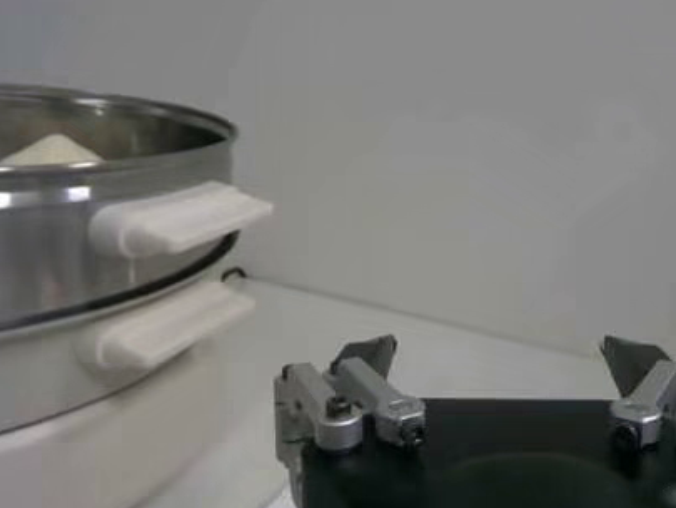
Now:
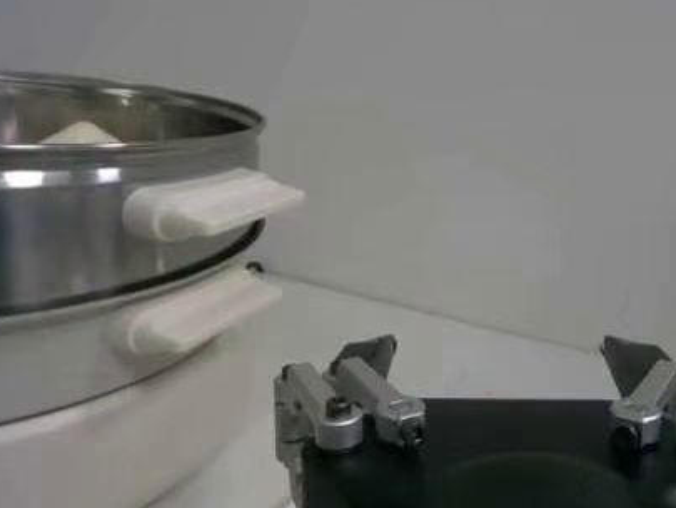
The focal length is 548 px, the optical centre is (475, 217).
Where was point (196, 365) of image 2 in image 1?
[172, 375]
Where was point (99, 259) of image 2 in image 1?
[67, 277]
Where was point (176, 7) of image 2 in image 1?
[151, 13]
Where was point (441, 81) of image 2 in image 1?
[417, 86]
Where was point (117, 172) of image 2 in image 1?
[86, 191]
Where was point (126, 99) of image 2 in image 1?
[98, 109]
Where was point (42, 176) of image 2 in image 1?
[9, 197]
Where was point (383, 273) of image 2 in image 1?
[362, 276]
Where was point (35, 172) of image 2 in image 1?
[2, 194]
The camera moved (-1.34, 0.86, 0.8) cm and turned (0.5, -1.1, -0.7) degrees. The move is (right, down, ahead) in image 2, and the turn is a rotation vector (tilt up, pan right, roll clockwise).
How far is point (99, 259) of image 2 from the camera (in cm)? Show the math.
Match in image 1: (67, 277)
Lens distortion: small
Corrected for the turn = (67, 277) rotated by (-0.5, 1.1, 0.7) degrees = (82, 276)
Parallax in x = 82 - 99 = -17 px
Pixels from centre = 82 - 475 = -393 px
Depth = (focal length × move right - pixels from centre × move ahead) / parallax = (548 × (-1.34) - (-393) × 0.8) / (-17) = (-734.32 - (-314.4)) / (-17) = -419.92 / (-17) = 24.7 cm
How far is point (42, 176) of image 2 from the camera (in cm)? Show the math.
Match in image 1: (9, 197)
Lens distortion: small
Corrected for the turn = (9, 197) rotated by (-0.5, 1.1, 0.7) degrees = (27, 197)
Parallax in y = 197 - 176 = 21 px
Pixels from centre = 197 - 217 = -20 px
Depth = (focal length × move down - pixels from centre × move ahead) / parallax = (548 × 0.86 - (-20) × 0.8) / 21 = (471.28 - (-16)) / 21 = 487.28 / 21 = 23.2 cm
